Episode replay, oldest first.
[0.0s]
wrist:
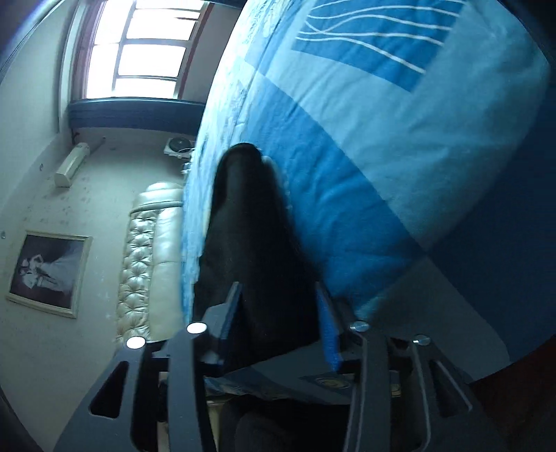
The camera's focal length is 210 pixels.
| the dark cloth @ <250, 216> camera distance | 0.14 meters |
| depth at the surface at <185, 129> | 2.54 meters |
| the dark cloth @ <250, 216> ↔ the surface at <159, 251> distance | 1.60 meters |
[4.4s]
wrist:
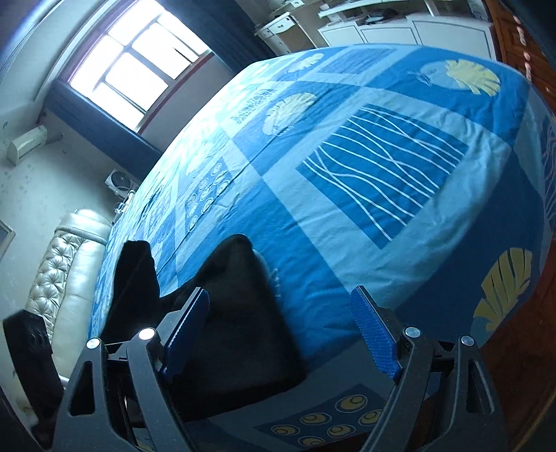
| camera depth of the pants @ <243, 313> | 0.17 meters |
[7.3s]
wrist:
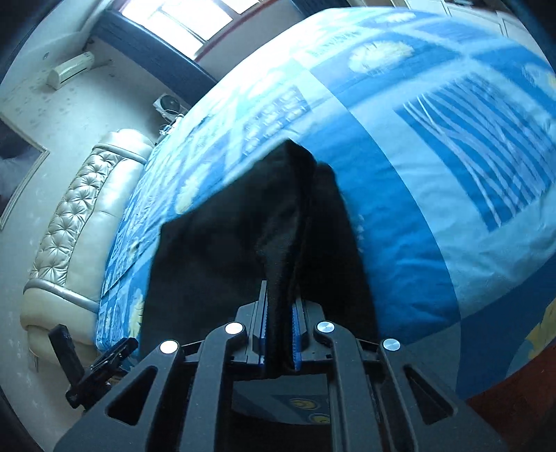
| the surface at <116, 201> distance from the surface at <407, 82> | 1.65 meters |
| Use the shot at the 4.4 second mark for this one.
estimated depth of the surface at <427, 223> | 0.14 meters |
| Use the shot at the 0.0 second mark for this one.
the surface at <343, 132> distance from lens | 0.09 meters |
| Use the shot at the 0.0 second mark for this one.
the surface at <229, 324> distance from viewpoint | 0.09 meters |
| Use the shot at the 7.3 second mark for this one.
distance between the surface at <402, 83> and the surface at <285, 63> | 0.45 meters |
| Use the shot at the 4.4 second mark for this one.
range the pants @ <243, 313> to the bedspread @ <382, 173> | 0.18 meters |
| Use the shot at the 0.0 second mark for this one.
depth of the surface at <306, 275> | 0.13 meters |
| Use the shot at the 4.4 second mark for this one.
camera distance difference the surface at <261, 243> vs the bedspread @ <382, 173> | 0.06 meters |
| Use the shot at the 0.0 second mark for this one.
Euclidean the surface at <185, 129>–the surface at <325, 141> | 3.13 meters |
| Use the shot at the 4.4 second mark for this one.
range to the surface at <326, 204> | 0.21 meters |
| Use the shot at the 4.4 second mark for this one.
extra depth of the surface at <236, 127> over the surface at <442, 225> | 0.36 meters |
